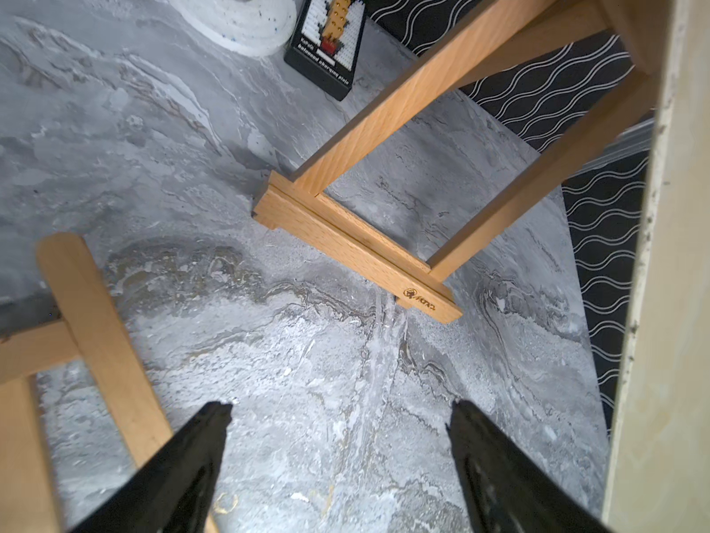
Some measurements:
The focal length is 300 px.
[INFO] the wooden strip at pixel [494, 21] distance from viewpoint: 5.6 inches
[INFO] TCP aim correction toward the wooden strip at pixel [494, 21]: 2.9 inches right and 4.6 inches up
